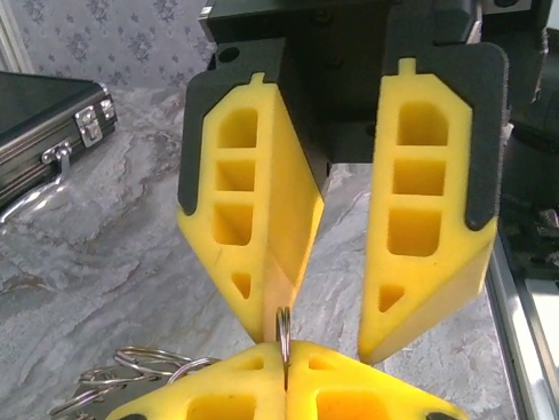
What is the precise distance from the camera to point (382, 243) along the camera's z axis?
95 mm

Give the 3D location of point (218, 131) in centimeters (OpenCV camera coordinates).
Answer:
(-1.5, -2.0, 11.2)

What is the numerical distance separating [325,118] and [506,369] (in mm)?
222

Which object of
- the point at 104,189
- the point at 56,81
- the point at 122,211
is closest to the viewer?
the point at 122,211

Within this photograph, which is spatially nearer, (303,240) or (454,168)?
(454,168)

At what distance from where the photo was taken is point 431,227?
0.313ft

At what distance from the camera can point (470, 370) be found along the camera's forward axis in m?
0.278

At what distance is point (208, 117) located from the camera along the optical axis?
0.373ft

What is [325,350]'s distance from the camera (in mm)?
85

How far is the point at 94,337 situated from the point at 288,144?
0.833ft

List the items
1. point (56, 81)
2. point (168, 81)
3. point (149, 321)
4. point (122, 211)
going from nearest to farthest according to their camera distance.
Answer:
point (149, 321) < point (122, 211) < point (56, 81) < point (168, 81)

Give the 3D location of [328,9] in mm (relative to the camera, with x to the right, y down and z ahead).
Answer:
(13, -51, 113)

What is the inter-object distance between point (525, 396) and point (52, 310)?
32.1cm

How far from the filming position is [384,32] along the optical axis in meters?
0.115

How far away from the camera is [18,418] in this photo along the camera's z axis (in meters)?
0.265

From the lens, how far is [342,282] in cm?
34.0

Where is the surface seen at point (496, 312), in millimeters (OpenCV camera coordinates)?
(151, 72, 313)

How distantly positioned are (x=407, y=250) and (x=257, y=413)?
5.4 centimetres

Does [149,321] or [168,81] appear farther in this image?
[168,81]

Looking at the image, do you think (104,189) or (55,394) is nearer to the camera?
(55,394)

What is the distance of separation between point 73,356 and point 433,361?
23.5 cm

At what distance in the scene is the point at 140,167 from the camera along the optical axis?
0.486 m

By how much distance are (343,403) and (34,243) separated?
15.38 inches
